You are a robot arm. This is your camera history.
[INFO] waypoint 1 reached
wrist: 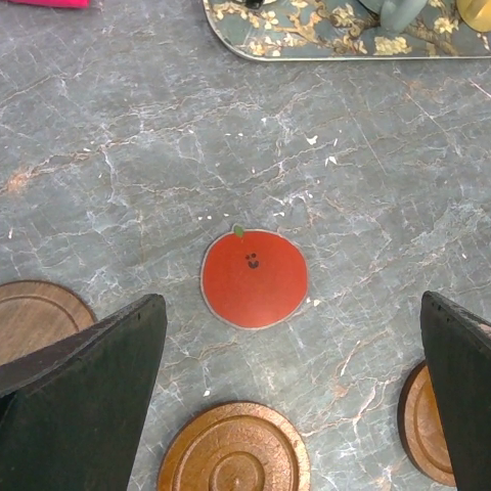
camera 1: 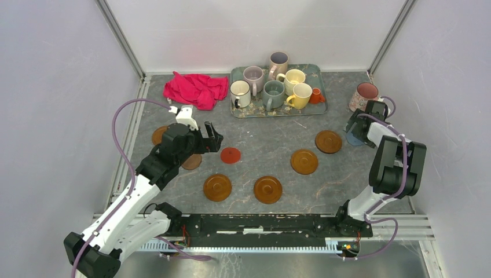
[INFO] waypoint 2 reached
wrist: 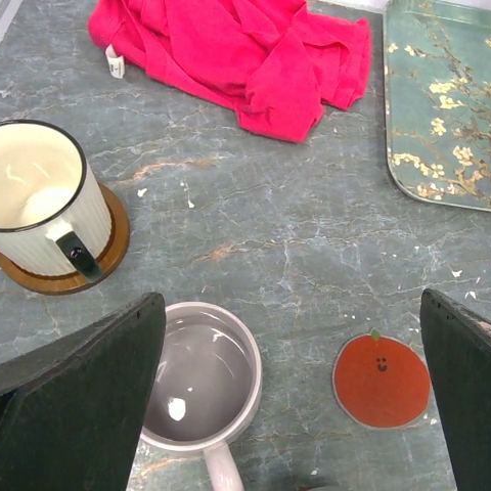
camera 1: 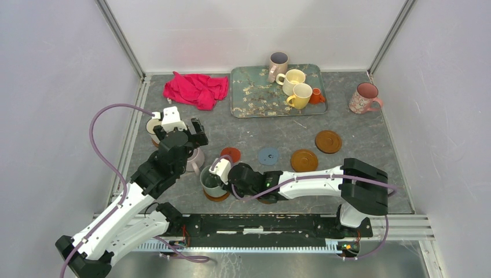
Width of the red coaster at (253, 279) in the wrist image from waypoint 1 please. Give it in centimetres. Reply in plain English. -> In reality, the red coaster at (253, 279) in the wrist image from waypoint 1 is 8.7 centimetres wide.
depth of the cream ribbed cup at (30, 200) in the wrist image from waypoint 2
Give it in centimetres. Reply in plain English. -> The cream ribbed cup at (30, 200) in the wrist image from waypoint 2 appears at a camera distance of 36.2 centimetres.
